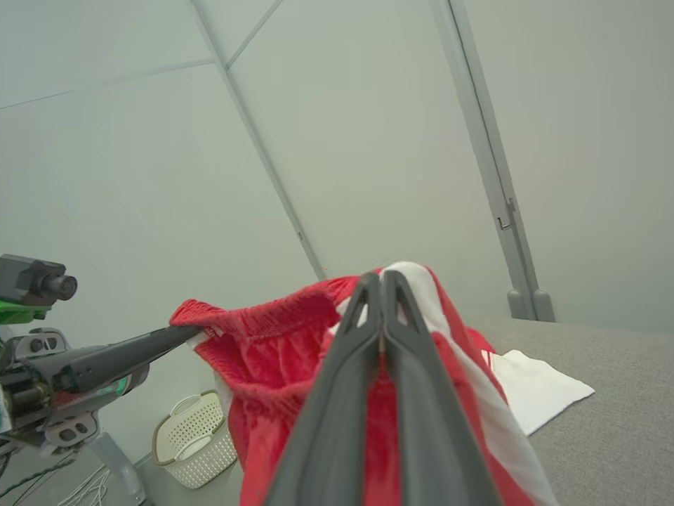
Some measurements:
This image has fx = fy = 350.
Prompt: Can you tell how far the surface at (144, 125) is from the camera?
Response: 102.5 cm from the camera.

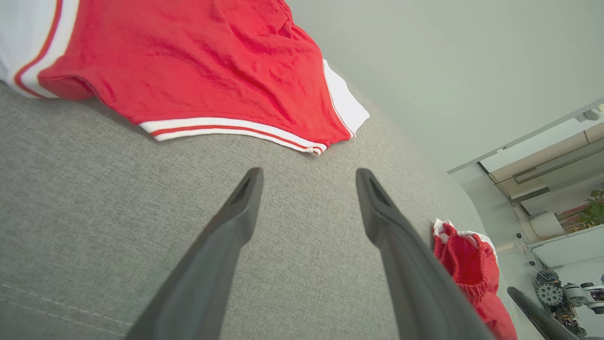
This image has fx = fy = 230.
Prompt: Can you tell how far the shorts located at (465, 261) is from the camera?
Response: 28.1 cm from the camera.

